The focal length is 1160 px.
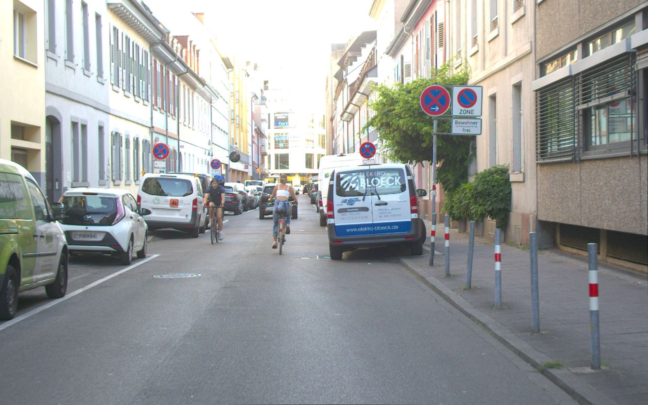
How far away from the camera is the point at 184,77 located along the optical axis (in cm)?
6281

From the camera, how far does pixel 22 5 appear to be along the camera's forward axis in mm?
27006

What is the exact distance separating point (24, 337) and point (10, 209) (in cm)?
201

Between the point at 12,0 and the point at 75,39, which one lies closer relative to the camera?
the point at 12,0

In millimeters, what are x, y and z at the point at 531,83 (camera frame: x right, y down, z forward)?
(4520, -2456, 24953)

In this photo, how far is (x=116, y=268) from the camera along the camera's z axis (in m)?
20.8

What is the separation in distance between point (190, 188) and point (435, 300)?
66.6 feet

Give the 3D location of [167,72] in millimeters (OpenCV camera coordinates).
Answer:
(-7359, -5974, 55187)

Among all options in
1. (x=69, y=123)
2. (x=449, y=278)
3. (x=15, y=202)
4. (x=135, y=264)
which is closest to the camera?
(x=15, y=202)

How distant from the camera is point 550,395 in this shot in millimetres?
8126

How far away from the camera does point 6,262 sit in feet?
40.8

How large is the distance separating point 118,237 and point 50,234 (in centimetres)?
749

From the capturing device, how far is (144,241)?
22.7 m

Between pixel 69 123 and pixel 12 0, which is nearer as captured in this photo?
pixel 12 0

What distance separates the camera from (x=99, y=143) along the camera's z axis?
37.4 m

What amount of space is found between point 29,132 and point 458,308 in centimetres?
1807

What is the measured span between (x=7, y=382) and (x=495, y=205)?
18.2 m

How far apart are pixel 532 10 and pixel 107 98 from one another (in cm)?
1882

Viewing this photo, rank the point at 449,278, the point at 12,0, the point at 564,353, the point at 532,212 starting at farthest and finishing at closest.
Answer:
the point at 12,0 > the point at 532,212 > the point at 449,278 > the point at 564,353

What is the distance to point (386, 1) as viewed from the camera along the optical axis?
6622cm

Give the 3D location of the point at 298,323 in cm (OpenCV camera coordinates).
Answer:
(-24, 132, 1226)

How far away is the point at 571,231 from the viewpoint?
22257 mm
